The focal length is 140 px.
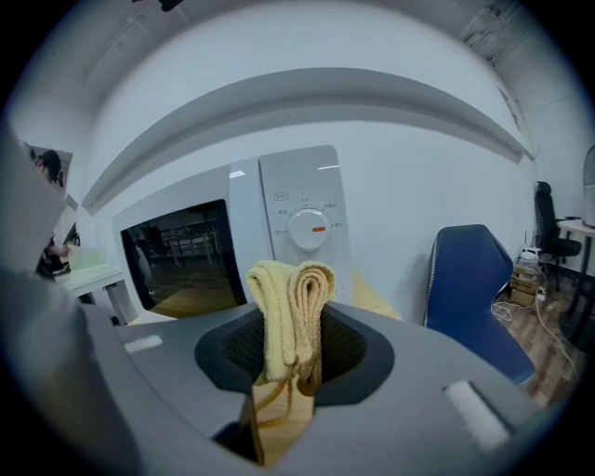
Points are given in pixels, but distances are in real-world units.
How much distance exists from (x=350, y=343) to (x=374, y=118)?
0.809 m

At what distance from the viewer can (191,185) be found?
5.47 inches

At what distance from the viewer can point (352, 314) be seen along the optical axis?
3.19 inches

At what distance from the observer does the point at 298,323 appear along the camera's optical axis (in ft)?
0.282

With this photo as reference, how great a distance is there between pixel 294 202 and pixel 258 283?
82 millimetres

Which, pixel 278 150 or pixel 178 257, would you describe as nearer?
pixel 178 257

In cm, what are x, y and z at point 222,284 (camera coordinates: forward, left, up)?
(15.4, 9.2, -6.1)

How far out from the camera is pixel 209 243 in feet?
0.492

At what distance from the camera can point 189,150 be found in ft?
1.837

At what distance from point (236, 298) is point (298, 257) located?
9.2 centimetres

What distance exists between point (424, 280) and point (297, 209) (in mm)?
812

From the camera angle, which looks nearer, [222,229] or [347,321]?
[347,321]

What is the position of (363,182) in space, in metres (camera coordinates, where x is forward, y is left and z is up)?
(0.533, -0.269, 0.211)

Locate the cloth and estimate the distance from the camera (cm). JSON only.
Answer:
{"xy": [290, 307], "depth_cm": 9.1}

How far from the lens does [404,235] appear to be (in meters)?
0.541

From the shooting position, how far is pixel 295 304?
3.53 inches

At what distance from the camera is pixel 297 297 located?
0.092 metres

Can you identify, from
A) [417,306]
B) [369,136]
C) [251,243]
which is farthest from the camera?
[417,306]
